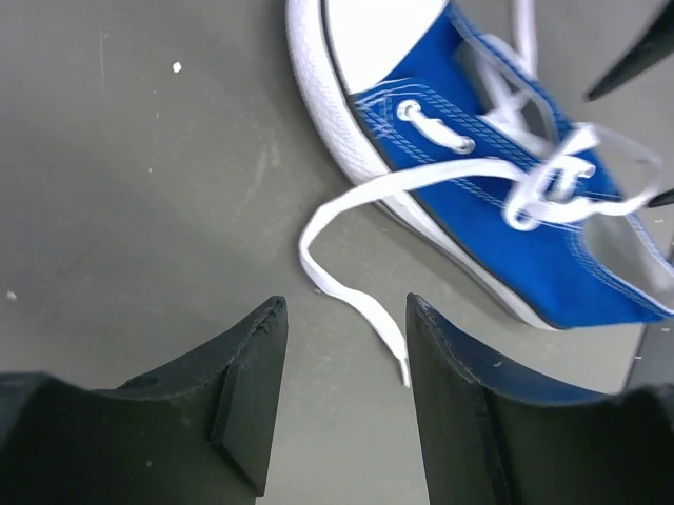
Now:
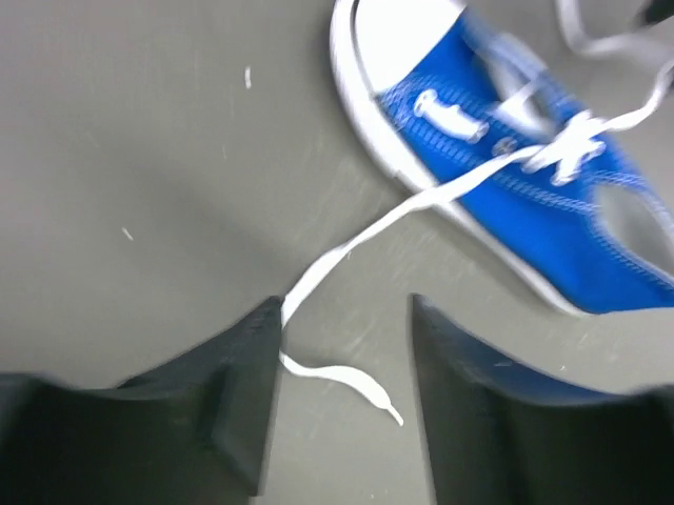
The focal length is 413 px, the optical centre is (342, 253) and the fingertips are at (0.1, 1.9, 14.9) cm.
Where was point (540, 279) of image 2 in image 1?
[511, 295]
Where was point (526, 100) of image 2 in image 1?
[516, 113]
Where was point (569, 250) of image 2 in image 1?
[547, 270]
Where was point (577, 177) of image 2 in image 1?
[568, 199]
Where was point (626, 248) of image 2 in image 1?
[602, 267]
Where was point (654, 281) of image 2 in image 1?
[628, 298]
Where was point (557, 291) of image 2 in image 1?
[527, 307]
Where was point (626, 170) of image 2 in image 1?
[612, 191]
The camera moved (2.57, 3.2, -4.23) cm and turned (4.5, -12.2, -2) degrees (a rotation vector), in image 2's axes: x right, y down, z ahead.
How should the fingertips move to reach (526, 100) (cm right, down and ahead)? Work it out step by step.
In image 1: (516, 113)
Lens distortion: small
Corrected for the turn = (516, 113) rotated by (-4.5, 12.2, 2) degrees = (631, 142)
Shift in x = 631 - 526 = 105 px
Pixels from centre = 631 - 342 = 289 px
Depth = (focal length * move right - pixels from centre * move ahead) / shift = (413 * 2.57 - 289 * (-4.23)) / 105 = (1061.41 - (-1222.47)) / 105 = 2283.88 / 105 = 21.8 cm
Right of the camera = (x - centre x) * depth / focal length = (526 - 342) * 21.8 / 413 = 9.7 cm
Down from the camera = (y - centre y) * depth / focal length = (100 - 253) * 21.8 / 413 = -8.1 cm
From the fingertips = (right, down, depth) - fingertips = (9.7, -8.1, 21.8) - (0.1, 1.9, 14.9) = (9.6, -10.0, 6.9) cm
If I closed now, would that point be between the fingertips? no
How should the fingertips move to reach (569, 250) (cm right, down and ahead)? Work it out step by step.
In image 1: (547, 270)
Lens distortion: small
Corrected for the turn = (547, 270) rotated by (-4.5, 12.2, 2) degrees = (672, 318)
Shift in x = 672 - 569 = 103 px
Pixels from centre = 672 - 342 = 330 px
Depth = (focal length * move right - pixels from centre * move ahead) / shift = (413 * 2.57 - 330 * (-4.23)) / 103 = (1061.41 - (-1395.9)) / 103 = 2457.31 / 103 = 23.9 cm
Right of the camera ~ 13.3 cm
Down from the camera ~ -0.1 cm
From the fingertips = (right, down, depth) - fingertips = (13.3, -0.1, 23.9) - (0.1, 1.9, 14.9) = (13.2, -2.0, 9.0) cm
If I closed now, would that point be between the fingertips? no
